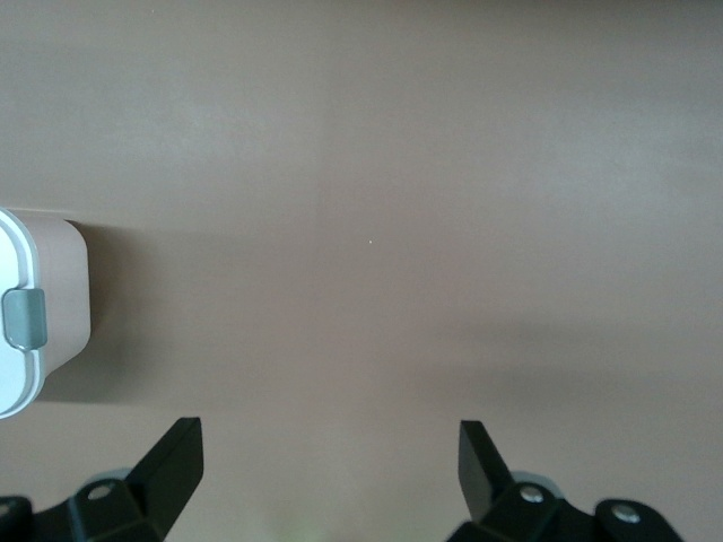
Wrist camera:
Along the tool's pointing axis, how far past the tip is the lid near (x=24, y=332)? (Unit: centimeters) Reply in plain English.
The forward distance from the fingertips along the gripper's pointing direction to the lid near (x=24, y=332) is 28.5 cm.
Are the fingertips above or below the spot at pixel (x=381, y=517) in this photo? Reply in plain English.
In the photo, the fingertips are above the spot at pixel (x=381, y=517).
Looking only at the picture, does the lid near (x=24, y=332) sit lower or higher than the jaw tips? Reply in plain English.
The lid near (x=24, y=332) is higher in the picture.
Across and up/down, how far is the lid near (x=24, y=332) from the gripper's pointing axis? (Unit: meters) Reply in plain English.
Aligning the claw with the lid near (x=24, y=332) in the tool frame takes 0.338 m left and 0.035 m down.
